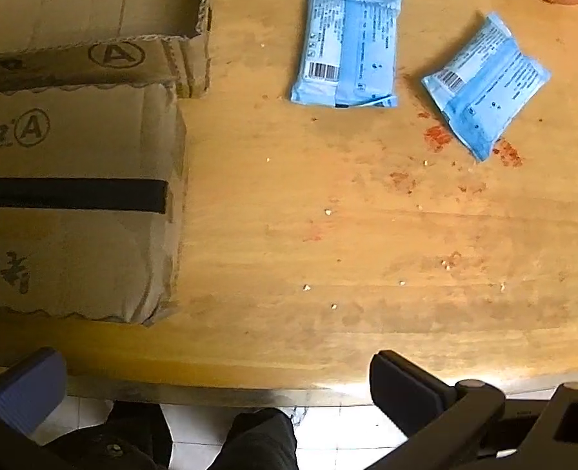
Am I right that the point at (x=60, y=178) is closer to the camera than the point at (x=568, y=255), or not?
Yes.
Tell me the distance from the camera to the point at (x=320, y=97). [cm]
33.5
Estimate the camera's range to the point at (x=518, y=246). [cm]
34.4
